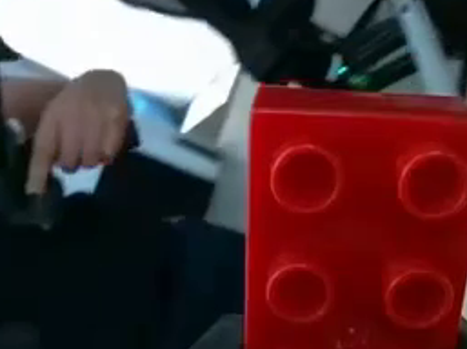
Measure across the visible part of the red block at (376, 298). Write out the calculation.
Actual size ≈ 3.0 cm
Edges: (246, 289), (462, 304)
Size in the image = √((462 − 246)² + (304 − 289)²) = 217 px
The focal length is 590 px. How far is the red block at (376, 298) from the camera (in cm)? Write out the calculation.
Distance from the camera = focal length × actual size ÷ size in the image = 590 × 3.0 ÷ 217 = 8.2 cm
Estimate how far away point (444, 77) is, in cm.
60.9
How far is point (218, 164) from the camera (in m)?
3.835
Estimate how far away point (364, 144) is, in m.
0.076
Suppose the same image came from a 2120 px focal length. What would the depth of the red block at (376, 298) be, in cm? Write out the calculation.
Distance from the camera = focal length × actual size ÷ size in the image = 2120 × 3.0 ÷ 217 = 29.3 cm
